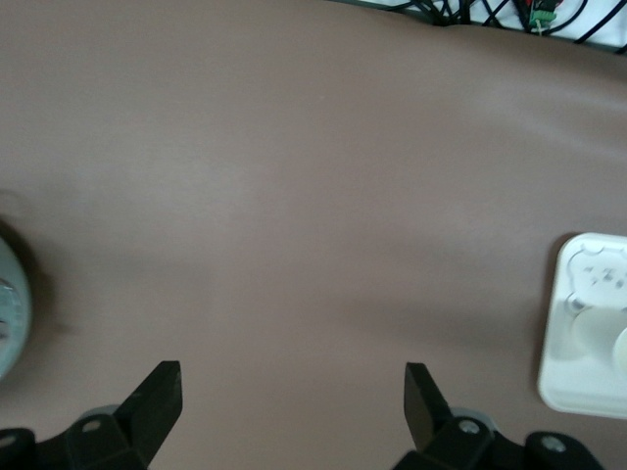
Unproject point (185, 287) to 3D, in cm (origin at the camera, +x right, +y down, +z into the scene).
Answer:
(-16.3, 6.0, 47.3)

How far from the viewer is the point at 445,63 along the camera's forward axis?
1.498ft

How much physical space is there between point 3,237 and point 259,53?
393 millimetres

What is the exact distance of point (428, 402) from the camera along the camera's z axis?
0.119 m

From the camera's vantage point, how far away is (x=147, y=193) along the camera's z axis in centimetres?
46.8

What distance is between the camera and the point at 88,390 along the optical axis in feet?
1.578

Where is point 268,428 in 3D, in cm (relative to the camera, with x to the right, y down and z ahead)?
(-6.1, 24.1, 48.0)

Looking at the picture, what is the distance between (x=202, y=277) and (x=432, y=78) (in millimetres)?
373

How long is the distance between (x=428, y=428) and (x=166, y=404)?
91 millimetres

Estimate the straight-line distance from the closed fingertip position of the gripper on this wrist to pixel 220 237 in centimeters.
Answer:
33.0

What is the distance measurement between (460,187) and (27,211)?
0.538 m

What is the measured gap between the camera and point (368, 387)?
1.564 feet

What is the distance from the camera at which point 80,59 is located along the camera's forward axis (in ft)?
1.510

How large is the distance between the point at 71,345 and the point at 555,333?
608mm

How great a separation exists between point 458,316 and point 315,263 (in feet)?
0.619

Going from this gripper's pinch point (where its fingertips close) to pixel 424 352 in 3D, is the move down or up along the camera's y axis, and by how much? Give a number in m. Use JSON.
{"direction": "down", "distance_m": 0.079}

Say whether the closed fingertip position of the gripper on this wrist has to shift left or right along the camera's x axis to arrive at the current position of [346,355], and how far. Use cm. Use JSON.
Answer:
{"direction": "right", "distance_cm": 4.8}

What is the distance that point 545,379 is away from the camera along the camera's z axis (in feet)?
1.532

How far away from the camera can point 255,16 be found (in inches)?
17.95

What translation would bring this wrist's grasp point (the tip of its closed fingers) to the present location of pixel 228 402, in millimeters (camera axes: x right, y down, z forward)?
(-101, 146, 315)

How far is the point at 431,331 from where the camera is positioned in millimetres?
472

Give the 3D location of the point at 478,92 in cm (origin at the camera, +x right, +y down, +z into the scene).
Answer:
(19.7, -17.8, 45.8)
